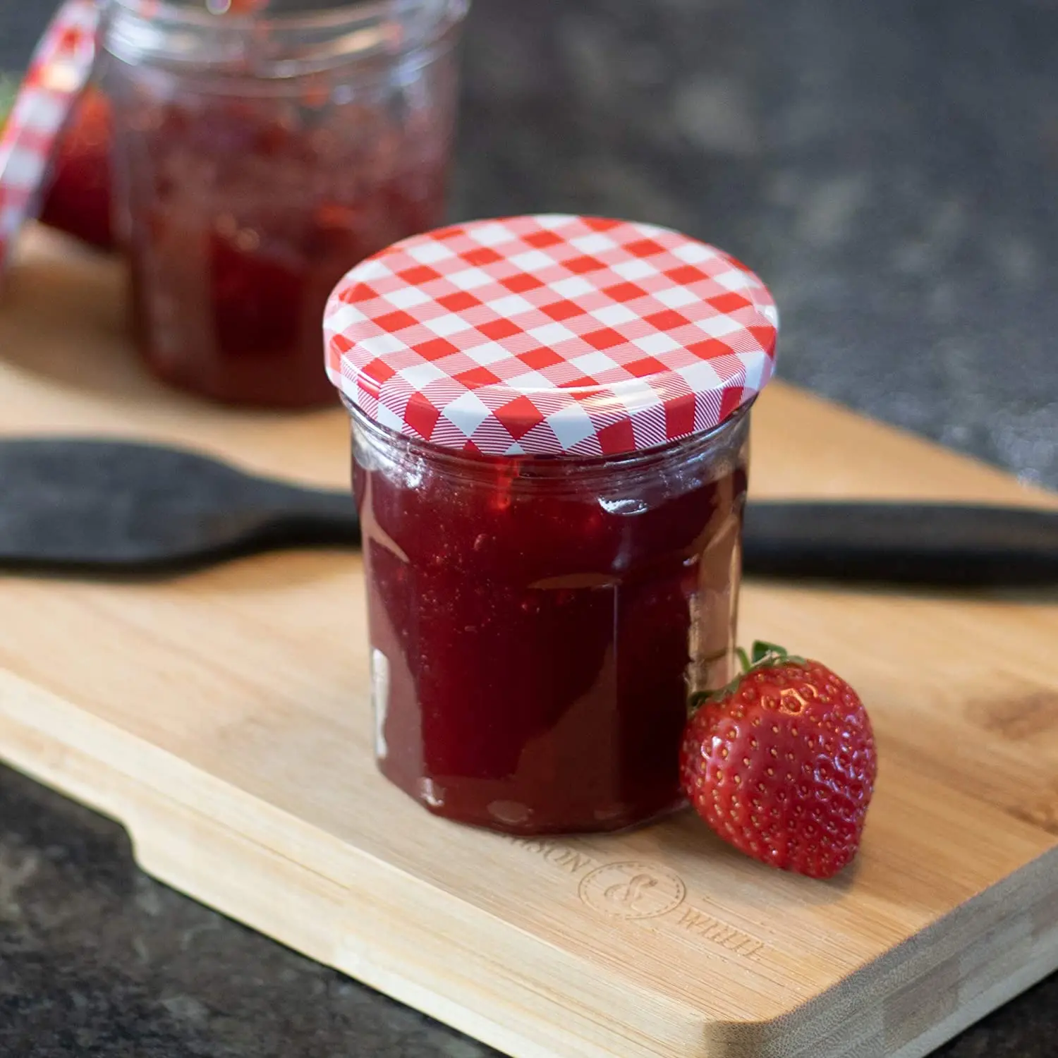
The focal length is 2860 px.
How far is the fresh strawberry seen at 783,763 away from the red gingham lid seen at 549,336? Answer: about 85 millimeters
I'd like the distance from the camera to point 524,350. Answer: about 492 millimeters
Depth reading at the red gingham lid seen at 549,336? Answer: about 498 millimeters
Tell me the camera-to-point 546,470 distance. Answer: about 483 millimeters
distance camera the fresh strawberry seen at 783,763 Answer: about 497 millimeters
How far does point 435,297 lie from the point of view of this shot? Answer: about 511 millimeters
